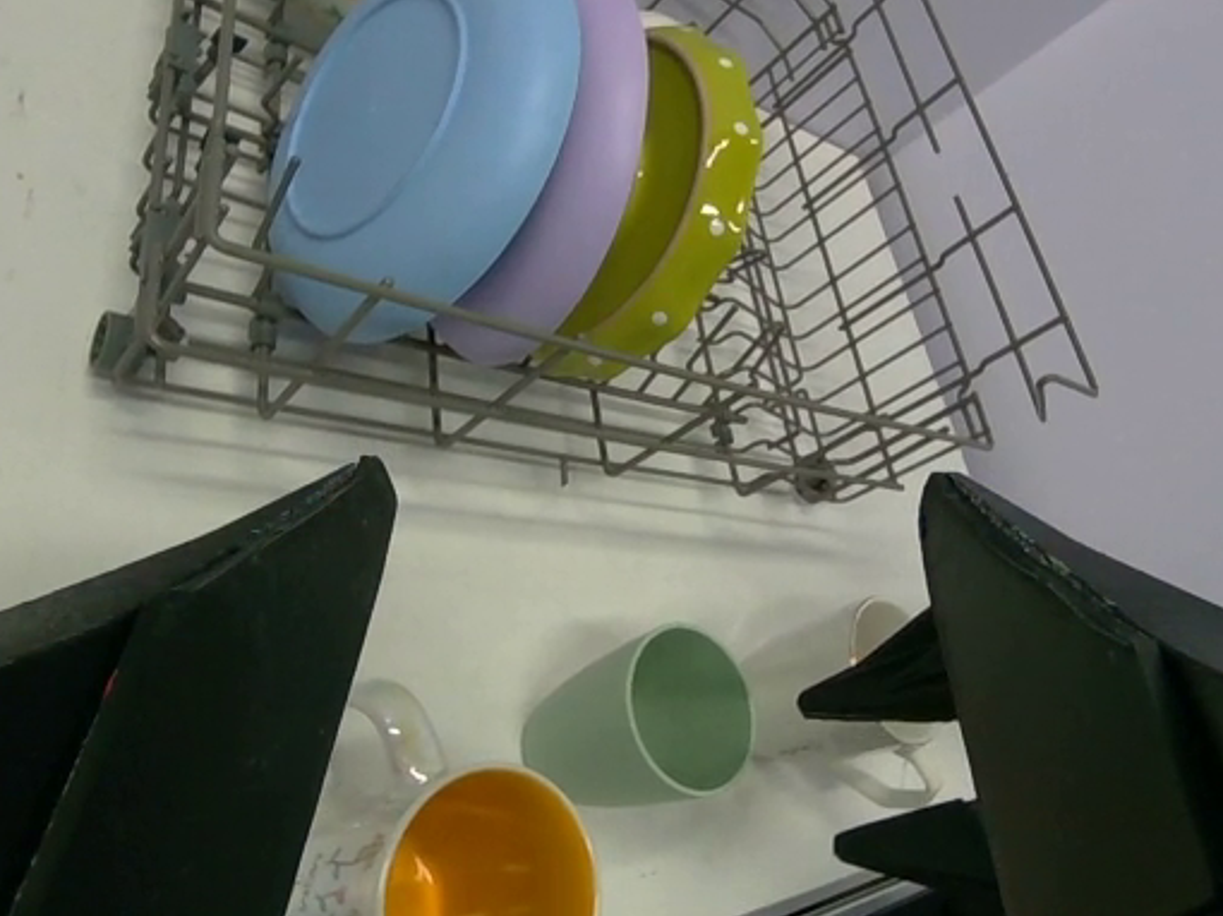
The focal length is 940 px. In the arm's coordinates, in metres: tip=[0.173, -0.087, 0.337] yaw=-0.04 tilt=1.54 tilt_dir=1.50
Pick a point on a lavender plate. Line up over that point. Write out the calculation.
Lavender plate: at (535, 284)
Spot straight below the gripper: (84, 817)
Gap right in the image ≈ 0.061 m
Gap up in the image ≈ 0.192 m
Image right, in the arm's axes = (cos(yaw), sin(yaw)) = (cos(-0.04), sin(-0.04)) = (0.999, -0.040)
Image up, in the arm's axes = (-sin(yaw), cos(yaw)) = (0.040, 0.999)
Move = gap right × image right + gap up × image up = 0.061 × (0.999, -0.040) + 0.192 × (0.040, 0.999) = (0.069, 0.189) m
Target = tip + move = (0.173, -0.087) + (0.069, 0.189) = (0.242, 0.102) m
Length of the move = √(0.069² + 0.189²) = 0.201 m
Lined up before moving (within 0.02 m)? 0.201 ≥ 0.02, so no
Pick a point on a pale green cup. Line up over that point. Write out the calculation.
Pale green cup: at (641, 758)
Spot straight below the gripper: (84, 817)
Gap right in the image ≈ 0.186 m
Gap up in the image ≈ 0.037 m
Image right, in the arm's axes = (cos(yaw), sin(yaw)) = (cos(-0.04), sin(-0.04)) = (0.999, -0.040)
Image up, in the arm's axes = (-sin(yaw), cos(yaw)) = (0.040, 0.999)
Move = gap right × image right + gap up × image up = 0.186 × (0.999, -0.040) + 0.037 × (0.040, 0.999) = (0.187, 0.030) m
Target = tip + move = (0.173, -0.087) + (0.187, 0.030) = (0.360, -0.057) m
Length of the move = √(0.187² + 0.030²) = 0.189 m
Lined up before moving (within 0.02 m)? 0.189 ≥ 0.02, so no
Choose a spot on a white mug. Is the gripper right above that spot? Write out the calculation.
White mug: at (818, 651)
Spot straight below the gripper: (84, 817)
Gap right in the image ≈ 0.318 m
Gap up in the image ≈ 0.124 m
Image right, in the arm's axes = (cos(yaw), sin(yaw)) = (cos(-0.04), sin(-0.04)) = (0.999, -0.040)
Image up, in the arm's axes = (-sin(yaw), cos(yaw)) = (0.040, 0.999)
Move = gap right × image right + gap up × image up = 0.318 × (0.999, -0.040) + 0.124 × (0.040, 0.999) = (0.323, 0.111) m
Target = tip + move = (0.173, -0.087) + (0.323, 0.111) = (0.496, 0.024) m
Length of the move = √(0.323² + 0.111²) = 0.342 m
Lined up (within 0.02 m)? 0.342 ≥ 0.02, so no
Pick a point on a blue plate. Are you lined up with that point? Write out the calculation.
Blue plate: at (423, 135)
Spot straight below the gripper: (84, 817)
Gap right in the image ≈ -0.002 m
Gap up in the image ≈ 0.231 m
Image right, in the arm's axes = (cos(yaw), sin(yaw)) = (cos(-0.04), sin(-0.04)) = (0.999, -0.040)
Image up, in the arm's axes = (-sin(yaw), cos(yaw)) = (0.040, 0.999)
Move = gap right × image right + gap up × image up = -0.002 × (0.999, -0.040) + 0.231 × (0.040, 0.999) = (0.007, 0.231) m
Target = tip + move = (0.173, -0.087) + (0.007, 0.231) = (0.180, 0.144) m
Length of the move = √(0.007² + 0.231²) = 0.231 m
Lined up (within 0.02 m)? 0.231 ≥ 0.02, so no
